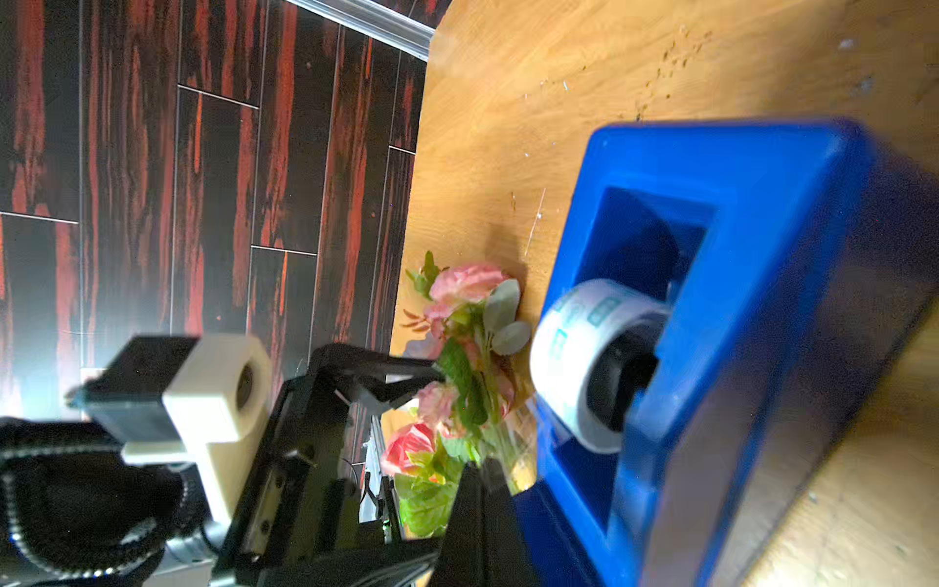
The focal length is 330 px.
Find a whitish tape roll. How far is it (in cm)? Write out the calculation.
Position in the image: (601, 308)
Edges: (565, 425), (616, 283)
Span in pixels = √((616 - 565)² + (425 - 283)²) = 151 px
True span ≈ 3.4 cm
Distance from the camera = focal length · true span / span in pixels = 330 · 3.4 / 151 = 7.4 cm
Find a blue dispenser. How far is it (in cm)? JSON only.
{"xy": [768, 225], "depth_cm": 5.1}
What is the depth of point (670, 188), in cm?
6.7
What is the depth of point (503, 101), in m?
0.285
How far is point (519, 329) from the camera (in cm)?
21.9
